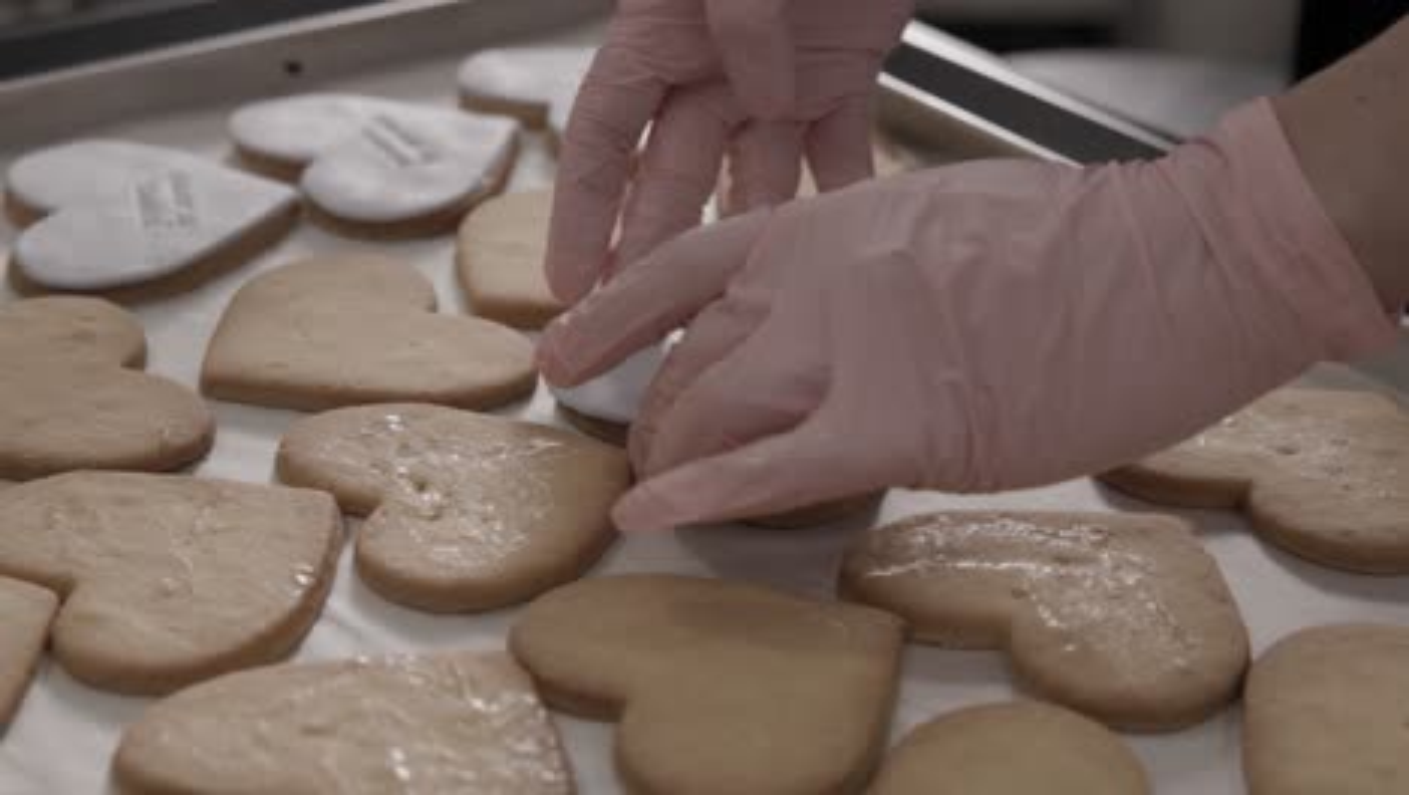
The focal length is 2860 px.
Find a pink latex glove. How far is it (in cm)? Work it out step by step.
Position in the image: (973, 326)
Edges: (546, 374), (1353, 260)
Size in the image = √((1353 - 546)² + (374 - 260)²) = 815 px
Actual size ≈ 17.7 cm
Depth = focal length · actual size / size in the image = 2860 · 17.7 / 815 = 62.1 cm
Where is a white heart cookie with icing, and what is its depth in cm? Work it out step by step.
Position in the image: (380, 158)
Edges: (233, 137), (507, 176)
Size in the image = √((507 - 233)² + (176 - 137)²) = 277 px
Actual size ≈ 7.9 cm
Depth = focal length · actual size / size in the image = 2860 · 7.9 / 277 = 81.6 cm
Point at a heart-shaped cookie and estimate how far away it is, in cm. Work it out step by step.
Position in the image: (1067, 606)
Edges: (853, 546), (1244, 654)
Size in the image = √((1244 - 853)² + (654 - 546)²) = 406 px
Actual size ≈ 9.0 cm
Depth = focal length · actual size / size in the image = 2860 · 9.0 / 406 = 63.4 cm
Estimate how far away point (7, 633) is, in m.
0.615
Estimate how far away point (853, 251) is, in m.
0.629
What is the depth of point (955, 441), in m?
0.619
